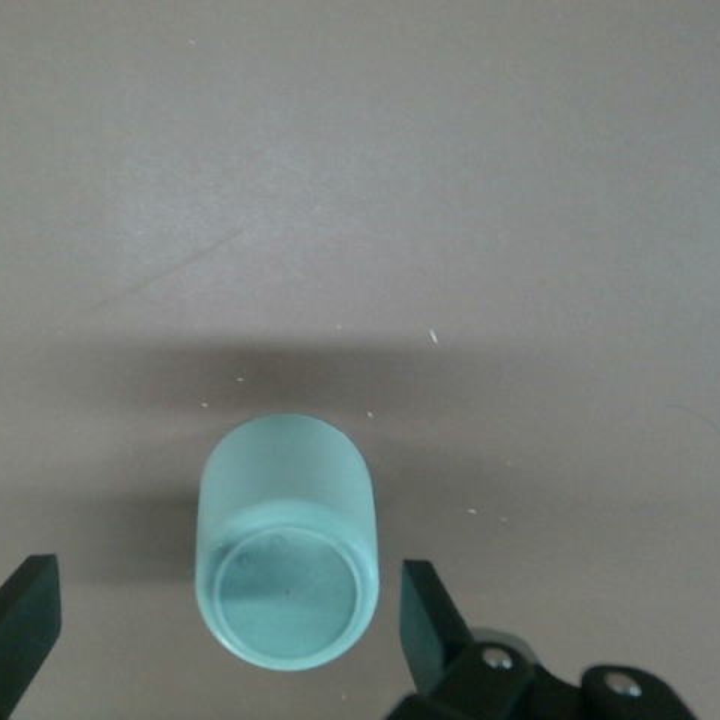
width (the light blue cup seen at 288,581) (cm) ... 5.5
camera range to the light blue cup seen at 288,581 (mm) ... 170
